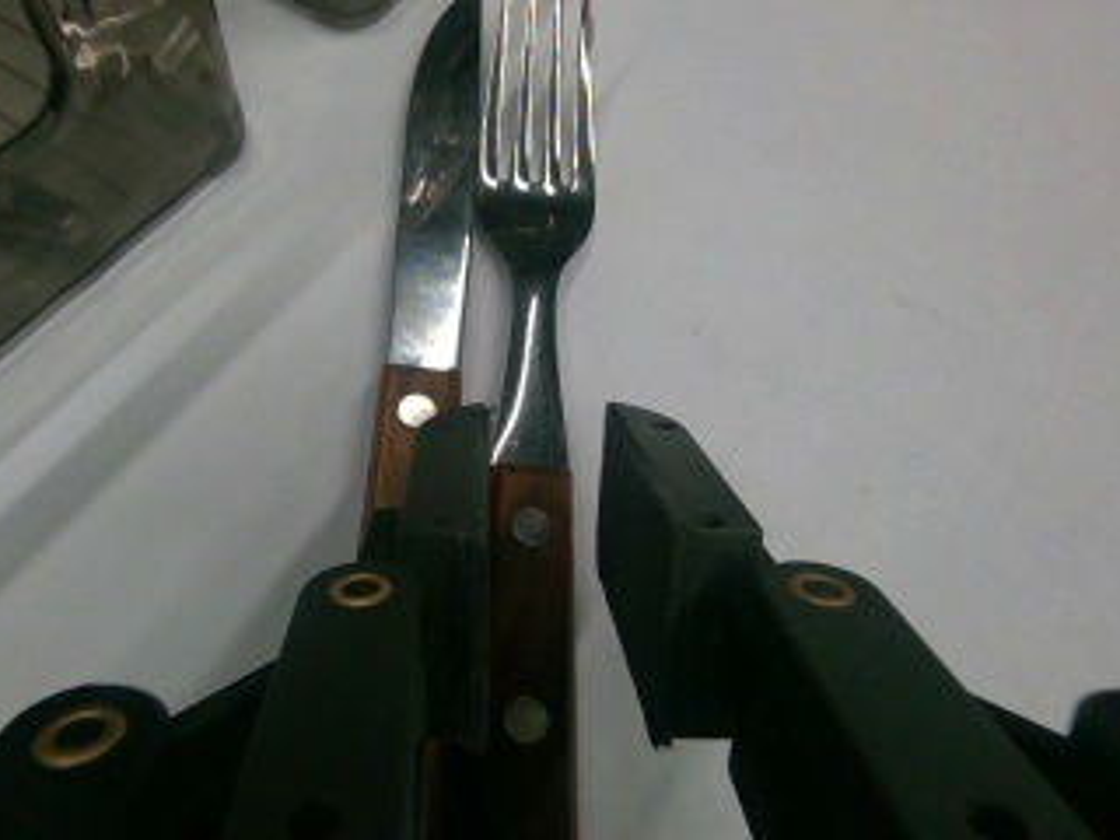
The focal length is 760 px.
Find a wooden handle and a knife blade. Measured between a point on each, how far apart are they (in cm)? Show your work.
Wooden handle: pixel (418, 393), depth: about 11.5 cm
Knife blade: pixel (432, 243), depth: about 14.2 cm
Offset in the image plane: about 2.9 cm
Depth offset = 14.2 - 11.5 = 2.7 cm
Distance = sqrt(offset in the image plane^2 + depth offset^2) = sqrt(2.9^2 + 2.7^2) = 4.0 cm
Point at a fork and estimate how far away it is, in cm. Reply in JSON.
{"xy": [533, 183], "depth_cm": 14.8}
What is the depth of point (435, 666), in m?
0.074
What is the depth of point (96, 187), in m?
0.128
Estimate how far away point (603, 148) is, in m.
0.160
